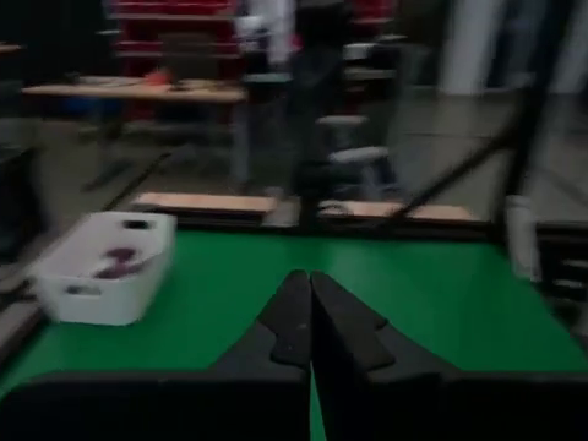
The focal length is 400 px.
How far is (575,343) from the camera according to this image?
0.536 m

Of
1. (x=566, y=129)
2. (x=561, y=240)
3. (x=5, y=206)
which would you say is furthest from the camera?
(x=566, y=129)

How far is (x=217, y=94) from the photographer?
115.58 inches

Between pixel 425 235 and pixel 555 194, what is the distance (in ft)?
9.074

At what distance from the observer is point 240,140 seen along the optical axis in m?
3.228

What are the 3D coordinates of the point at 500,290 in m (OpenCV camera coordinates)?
(0.326, 0.112, 0.637)

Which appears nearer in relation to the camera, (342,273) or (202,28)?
(342,273)

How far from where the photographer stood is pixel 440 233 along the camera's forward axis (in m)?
0.788

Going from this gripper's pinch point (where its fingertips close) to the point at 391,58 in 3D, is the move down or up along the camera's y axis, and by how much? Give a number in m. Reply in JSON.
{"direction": "up", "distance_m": 0.207}

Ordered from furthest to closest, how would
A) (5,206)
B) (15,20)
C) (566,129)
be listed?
1. (566,129)
2. (15,20)
3. (5,206)

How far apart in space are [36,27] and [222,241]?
160.86 inches

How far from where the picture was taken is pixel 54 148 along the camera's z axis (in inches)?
151.97

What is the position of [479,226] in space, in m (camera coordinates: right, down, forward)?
(0.376, 0.011, 0.818)

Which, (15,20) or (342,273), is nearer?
(342,273)

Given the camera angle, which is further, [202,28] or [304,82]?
[202,28]

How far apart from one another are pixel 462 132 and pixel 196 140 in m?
2.618

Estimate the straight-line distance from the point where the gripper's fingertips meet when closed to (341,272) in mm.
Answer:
573

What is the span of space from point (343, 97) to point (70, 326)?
47.1 centimetres

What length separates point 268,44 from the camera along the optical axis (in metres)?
2.507

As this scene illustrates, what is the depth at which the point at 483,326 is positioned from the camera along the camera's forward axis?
1.839 ft

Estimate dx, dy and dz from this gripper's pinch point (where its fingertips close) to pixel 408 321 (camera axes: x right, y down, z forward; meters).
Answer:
(0.156, 0.123, 0.456)

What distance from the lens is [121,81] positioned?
330.8 cm

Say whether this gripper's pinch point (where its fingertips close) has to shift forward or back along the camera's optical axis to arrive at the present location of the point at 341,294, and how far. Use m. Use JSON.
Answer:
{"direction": "back", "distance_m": 0.020}

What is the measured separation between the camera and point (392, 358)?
0.203ft

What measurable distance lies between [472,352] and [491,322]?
0.077 m

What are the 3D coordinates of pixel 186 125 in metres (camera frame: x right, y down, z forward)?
(-0.971, -0.858, 3.554)

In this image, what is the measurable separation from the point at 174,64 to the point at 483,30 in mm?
3623
